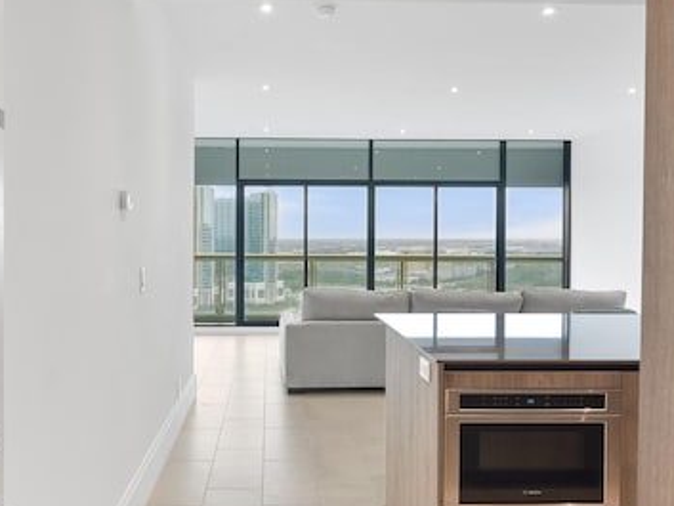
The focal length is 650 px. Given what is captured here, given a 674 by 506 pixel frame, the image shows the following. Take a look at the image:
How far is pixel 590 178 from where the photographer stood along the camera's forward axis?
941cm

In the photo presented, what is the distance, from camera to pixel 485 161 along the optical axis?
9887 mm

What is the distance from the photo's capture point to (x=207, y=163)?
9.22 meters

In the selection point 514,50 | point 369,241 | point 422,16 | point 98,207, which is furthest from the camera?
point 369,241

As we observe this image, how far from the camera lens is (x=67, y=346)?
2.03 m

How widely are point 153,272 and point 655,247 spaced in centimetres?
294

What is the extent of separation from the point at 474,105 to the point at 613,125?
2.33 metres

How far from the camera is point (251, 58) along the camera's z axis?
5.03 meters

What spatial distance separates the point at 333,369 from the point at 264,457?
1737 mm

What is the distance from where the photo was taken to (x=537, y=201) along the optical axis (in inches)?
400

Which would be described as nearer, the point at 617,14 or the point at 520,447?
the point at 520,447

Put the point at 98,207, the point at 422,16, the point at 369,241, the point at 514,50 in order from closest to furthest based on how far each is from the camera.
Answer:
the point at 98,207
the point at 422,16
the point at 514,50
the point at 369,241

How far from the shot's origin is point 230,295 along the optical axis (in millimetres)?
9243

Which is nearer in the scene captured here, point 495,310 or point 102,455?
point 102,455

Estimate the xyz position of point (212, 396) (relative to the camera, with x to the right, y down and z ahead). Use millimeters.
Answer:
(-1071, 1221, 5558)

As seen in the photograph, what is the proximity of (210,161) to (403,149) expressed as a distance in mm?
2830

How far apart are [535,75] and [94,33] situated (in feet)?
14.6

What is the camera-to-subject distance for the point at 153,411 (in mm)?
3606

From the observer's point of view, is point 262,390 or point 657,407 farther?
point 262,390

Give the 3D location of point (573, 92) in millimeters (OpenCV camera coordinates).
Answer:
(2293, -1576, 6595)

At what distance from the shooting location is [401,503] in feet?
9.57

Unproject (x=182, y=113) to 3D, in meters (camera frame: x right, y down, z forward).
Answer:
(-1.16, -1.04, 4.78)

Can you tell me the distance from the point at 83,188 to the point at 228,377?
14.6 feet
